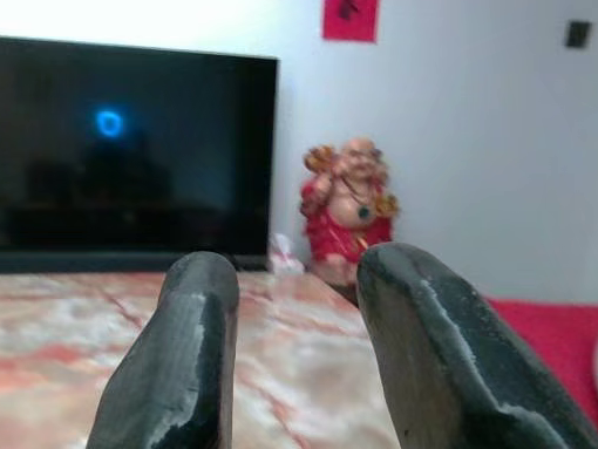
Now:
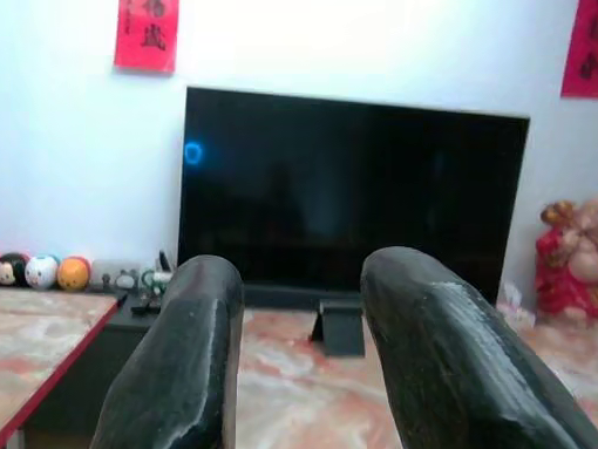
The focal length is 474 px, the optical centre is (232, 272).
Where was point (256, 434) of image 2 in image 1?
[362, 397]
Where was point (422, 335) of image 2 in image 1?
on the gripper
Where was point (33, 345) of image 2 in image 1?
[66, 330]
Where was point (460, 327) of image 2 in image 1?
on the gripper
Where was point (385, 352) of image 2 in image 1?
on the gripper
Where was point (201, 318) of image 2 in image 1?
on the gripper
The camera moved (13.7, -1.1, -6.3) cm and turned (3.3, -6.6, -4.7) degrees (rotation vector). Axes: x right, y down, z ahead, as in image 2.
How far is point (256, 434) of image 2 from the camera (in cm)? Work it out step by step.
In image 1: (362, 397)
Lens distortion: small
Corrected for the turn = (362, 397) rotated by (-3.3, 6.6, 4.7) degrees = (413, 445)
Shift in x = 413 - 256 = 157 px
Pixels from centre = 413 - 232 = 181 px
Depth = (focal length * move right - pixels from centre * move ahead) / shift = (474 * 13.7 - 181 * (-6.3)) / 157 = (6493.8 - (-1140.3)) / 157 = 7634.1 / 157 = 48.6 cm
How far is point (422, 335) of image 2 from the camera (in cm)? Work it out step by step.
In image 1: it moves with the camera, so can't triangulate
Depth: about 6.8 cm
